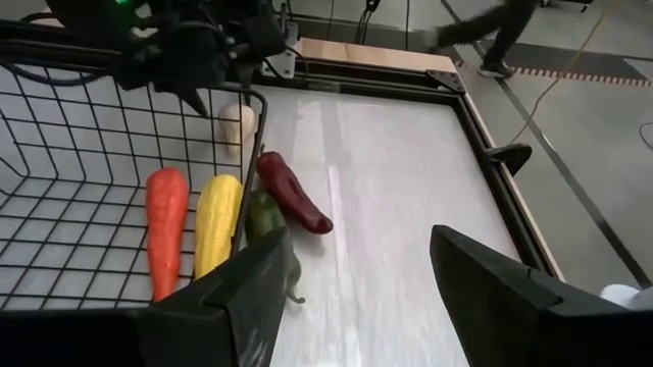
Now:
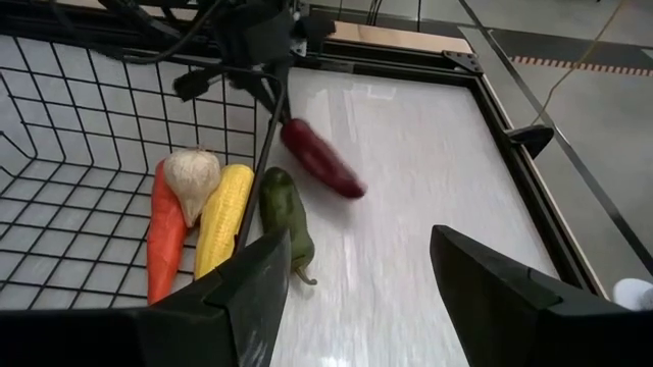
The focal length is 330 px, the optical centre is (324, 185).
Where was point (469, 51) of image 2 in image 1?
[453, 69]
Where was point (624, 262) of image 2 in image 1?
[610, 268]
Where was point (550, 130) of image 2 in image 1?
[528, 148]
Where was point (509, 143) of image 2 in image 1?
[490, 161]
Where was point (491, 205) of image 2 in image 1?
[471, 222]
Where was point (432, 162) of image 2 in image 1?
[415, 180]
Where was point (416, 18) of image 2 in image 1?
[405, 29]
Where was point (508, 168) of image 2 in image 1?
[488, 186]
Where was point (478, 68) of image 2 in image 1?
[460, 88]
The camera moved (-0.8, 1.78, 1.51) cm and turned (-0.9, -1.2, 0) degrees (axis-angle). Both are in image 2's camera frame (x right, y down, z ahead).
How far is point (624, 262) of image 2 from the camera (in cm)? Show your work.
Match in image 1: (610, 268)
Lens distortion: small
Corrected for the turn = (610, 268) rotated by (0.9, 1.2, 0) degrees = (621, 264)
Parallax in x = 621 − 624 = -3 px, too small to triangulate
Depth by eye ≈ 166.1 cm
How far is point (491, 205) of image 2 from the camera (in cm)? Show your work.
Match in image 1: (471, 222)
Lens distortion: small
Corrected for the turn = (471, 222) rotated by (0.9, 1.2, 0) degrees = (479, 217)
Parallax in x = 479 − 491 = -12 px
Pixels from centre = 479 − 324 = 155 px
Depth = (focal length × move right − pixels from centre × move ahead) ÷ parallax = (330 × (-0.8) − 155 × 1.51) ÷ (-12) = (-264 − 234.05) ÷ (-12) = -498.05 ÷ (-12) = 41.5 cm
